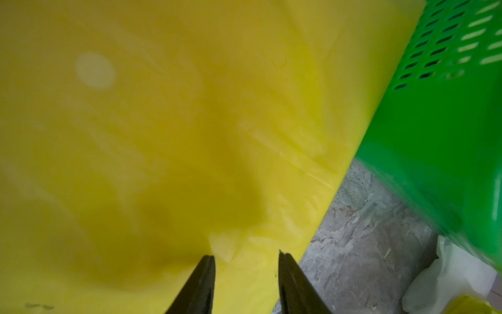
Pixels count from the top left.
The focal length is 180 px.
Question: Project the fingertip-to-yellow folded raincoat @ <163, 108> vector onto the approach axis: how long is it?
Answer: roughly 0.9 in

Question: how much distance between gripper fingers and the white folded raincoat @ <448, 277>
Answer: roughly 15.4 in

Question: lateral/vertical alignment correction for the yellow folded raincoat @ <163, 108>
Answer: left: 1.6 in and up: 2.7 in

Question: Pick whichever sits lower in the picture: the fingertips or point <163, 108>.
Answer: the fingertips

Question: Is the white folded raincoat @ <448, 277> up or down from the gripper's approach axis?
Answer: down

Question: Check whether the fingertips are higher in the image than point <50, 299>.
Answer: yes

